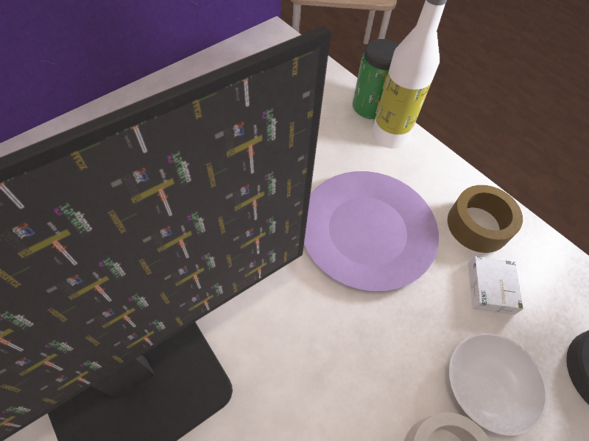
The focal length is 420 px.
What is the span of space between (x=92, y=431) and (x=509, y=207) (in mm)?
717

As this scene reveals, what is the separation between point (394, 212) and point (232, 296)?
0.363m

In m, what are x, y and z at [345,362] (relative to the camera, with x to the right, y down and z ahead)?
(0.075, 0.209, 0.615)

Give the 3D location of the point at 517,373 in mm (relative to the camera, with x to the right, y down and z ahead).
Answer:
(323, 223, 608)

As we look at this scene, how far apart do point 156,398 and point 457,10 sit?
2693mm

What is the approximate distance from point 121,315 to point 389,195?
20.43 inches

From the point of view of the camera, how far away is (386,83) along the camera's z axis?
0.743 meters

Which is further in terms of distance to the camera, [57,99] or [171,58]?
[171,58]

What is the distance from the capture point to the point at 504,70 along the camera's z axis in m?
2.222

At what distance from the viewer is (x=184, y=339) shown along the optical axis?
61.3 cm

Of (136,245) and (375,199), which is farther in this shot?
(375,199)

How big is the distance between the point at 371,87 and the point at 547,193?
1.390m

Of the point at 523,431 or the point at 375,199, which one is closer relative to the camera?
the point at 523,431

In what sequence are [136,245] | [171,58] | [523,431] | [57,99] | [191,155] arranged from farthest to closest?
[171,58]
[57,99]
[523,431]
[136,245]
[191,155]

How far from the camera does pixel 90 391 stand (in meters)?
0.572

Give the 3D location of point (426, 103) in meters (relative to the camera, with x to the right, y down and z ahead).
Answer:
(0.653, -0.580, 2.070)

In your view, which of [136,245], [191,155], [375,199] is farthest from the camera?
[375,199]

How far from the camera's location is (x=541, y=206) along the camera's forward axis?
1.772 meters

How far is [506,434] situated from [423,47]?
0.564 meters

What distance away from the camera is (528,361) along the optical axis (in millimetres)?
601

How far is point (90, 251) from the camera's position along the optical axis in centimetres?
29.4

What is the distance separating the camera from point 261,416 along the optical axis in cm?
57.4

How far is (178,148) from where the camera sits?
271 mm
